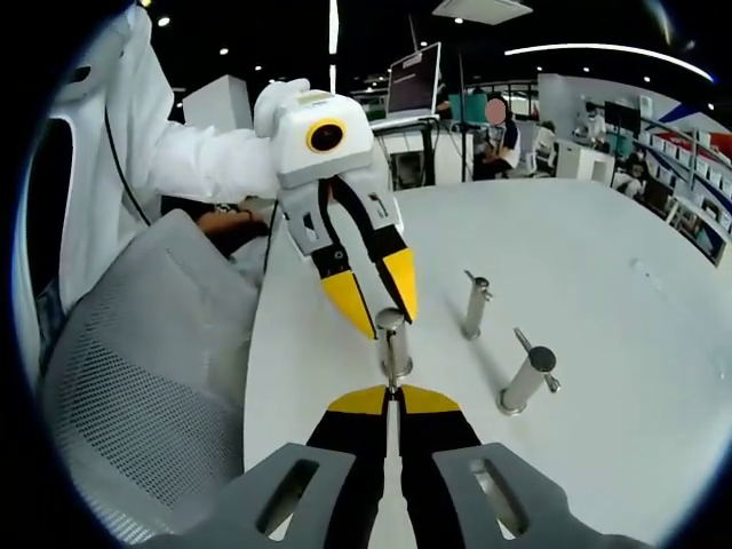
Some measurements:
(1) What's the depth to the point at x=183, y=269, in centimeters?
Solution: Looks like 20.9 cm.
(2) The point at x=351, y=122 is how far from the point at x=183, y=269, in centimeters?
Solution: It's about 23.8 cm.
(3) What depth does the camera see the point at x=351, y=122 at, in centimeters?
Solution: Roughly 13.7 cm.
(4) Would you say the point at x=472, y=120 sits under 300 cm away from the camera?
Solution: yes
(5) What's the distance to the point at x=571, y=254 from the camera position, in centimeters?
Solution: About 29.2 cm.
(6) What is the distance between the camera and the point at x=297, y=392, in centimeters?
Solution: Somewhere near 18.6 cm.
